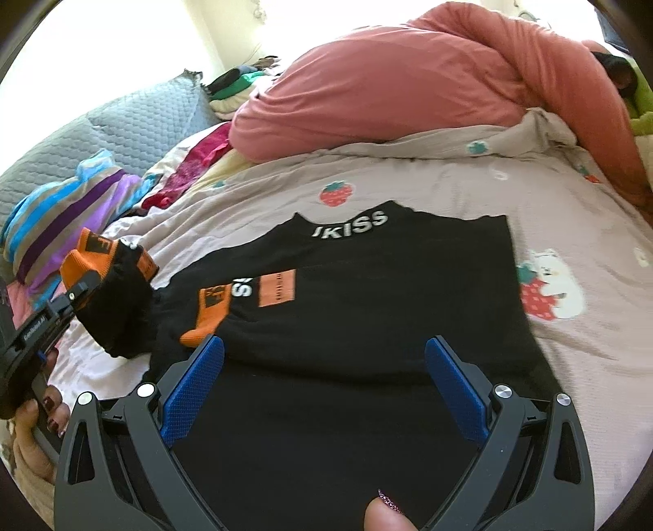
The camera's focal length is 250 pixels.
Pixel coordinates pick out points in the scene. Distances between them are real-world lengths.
Prompt: What's the spatial distance between the point at (x=446, y=248) and the point at (x=395, y=329)? Round it.
Response: 10 cm

Prompt: Which sits in front relative to the camera, the point at (x=503, y=362) or the point at (x=446, y=248)?
Response: The point at (x=503, y=362)

Prompt: hey which is further back, the point at (x=487, y=236) or the point at (x=137, y=189)
Response: The point at (x=137, y=189)

